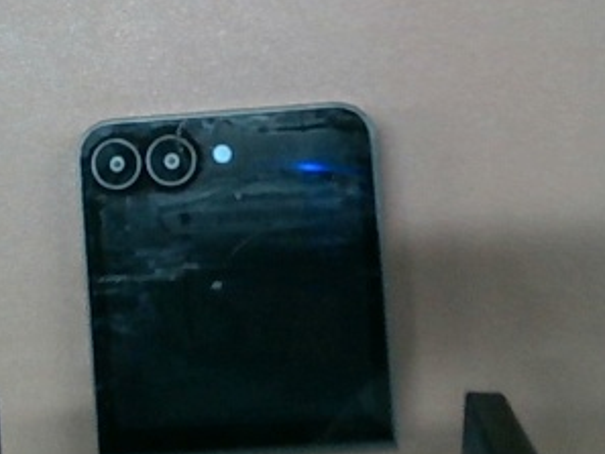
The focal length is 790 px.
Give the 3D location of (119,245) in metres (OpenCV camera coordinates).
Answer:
(-0.045, 0.004, 0.195)

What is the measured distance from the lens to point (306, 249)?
195 mm

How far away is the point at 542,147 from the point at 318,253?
0.206 feet

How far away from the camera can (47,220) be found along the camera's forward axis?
20.6 centimetres

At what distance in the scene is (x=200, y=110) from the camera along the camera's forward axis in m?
0.201

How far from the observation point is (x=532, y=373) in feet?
0.676

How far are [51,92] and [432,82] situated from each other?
0.324ft

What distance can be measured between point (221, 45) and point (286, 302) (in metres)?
0.067

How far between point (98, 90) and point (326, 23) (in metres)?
0.062

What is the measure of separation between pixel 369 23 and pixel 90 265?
0.093 metres

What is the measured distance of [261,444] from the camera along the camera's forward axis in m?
0.200

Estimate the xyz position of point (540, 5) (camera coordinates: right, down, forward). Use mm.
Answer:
(61, -56, 195)

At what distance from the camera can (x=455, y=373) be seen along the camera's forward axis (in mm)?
207

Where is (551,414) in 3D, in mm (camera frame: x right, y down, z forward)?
(63, 47, 207)

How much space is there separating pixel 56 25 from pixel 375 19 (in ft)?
0.273

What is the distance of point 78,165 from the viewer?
204 mm

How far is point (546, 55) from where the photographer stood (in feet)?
0.645

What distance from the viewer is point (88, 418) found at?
212 millimetres
